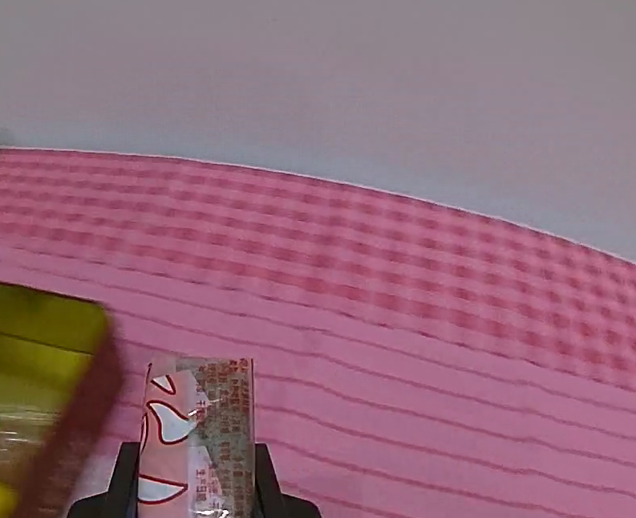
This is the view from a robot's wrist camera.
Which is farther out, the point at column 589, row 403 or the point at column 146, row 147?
the point at column 146, row 147
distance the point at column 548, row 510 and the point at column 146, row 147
445 millimetres
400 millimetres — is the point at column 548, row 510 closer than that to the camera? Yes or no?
yes
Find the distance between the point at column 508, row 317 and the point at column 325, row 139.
211 millimetres
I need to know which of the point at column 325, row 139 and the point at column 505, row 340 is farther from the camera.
the point at column 325, row 139
